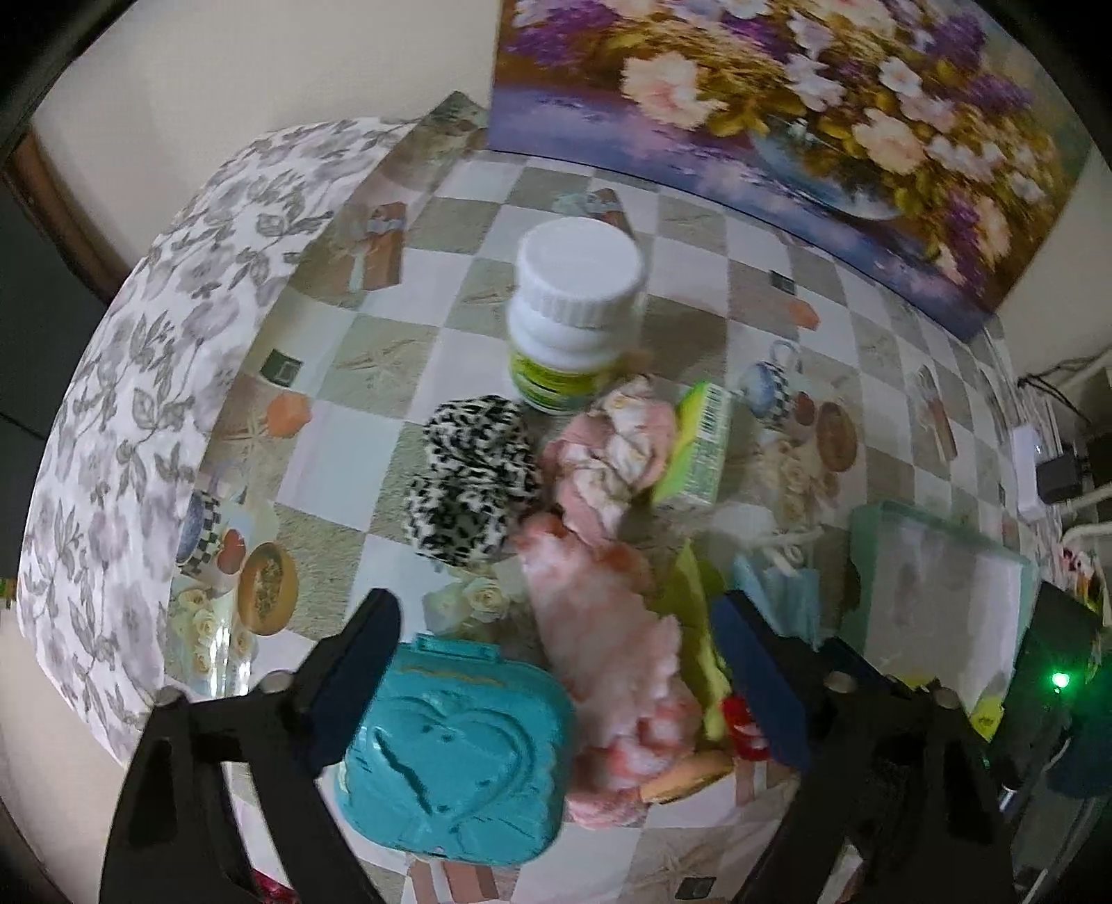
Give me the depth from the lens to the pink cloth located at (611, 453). About 19.9 cm.
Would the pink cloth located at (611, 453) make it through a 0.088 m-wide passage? Yes.
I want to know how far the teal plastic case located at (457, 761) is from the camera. About 11.0 cm.
